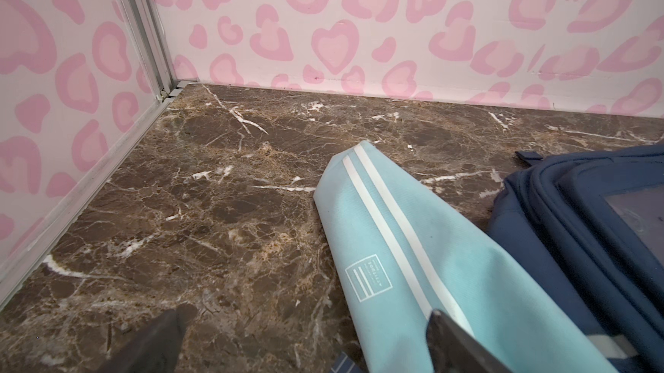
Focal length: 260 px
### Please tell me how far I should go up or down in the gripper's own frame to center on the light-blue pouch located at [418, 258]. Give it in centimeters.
3 cm down.

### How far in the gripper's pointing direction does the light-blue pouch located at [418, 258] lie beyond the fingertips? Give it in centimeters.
6 cm.

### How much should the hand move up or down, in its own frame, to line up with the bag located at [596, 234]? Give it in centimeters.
3 cm down.

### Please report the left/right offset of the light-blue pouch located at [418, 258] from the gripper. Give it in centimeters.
8 cm to the right.

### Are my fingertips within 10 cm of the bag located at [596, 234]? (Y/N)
N.

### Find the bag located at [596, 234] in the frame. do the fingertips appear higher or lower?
Lower.

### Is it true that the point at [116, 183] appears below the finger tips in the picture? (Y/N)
N.

